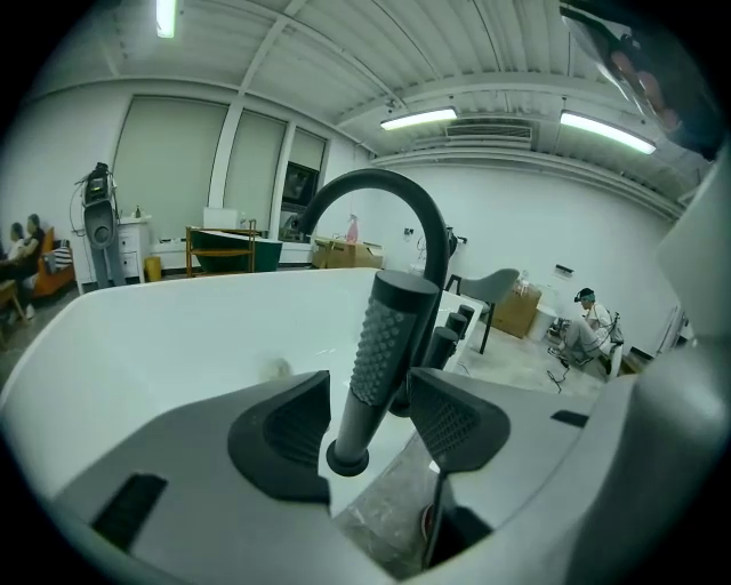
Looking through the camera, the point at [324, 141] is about 2.5 metres away.
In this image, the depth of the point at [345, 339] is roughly 1.0 metres.
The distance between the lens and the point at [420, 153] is 2.5 metres.
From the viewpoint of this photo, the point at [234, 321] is 0.6 metres away.
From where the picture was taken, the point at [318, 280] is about 0.9 metres away.
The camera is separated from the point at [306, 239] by 3.1 metres.
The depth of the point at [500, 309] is 1.8 metres.
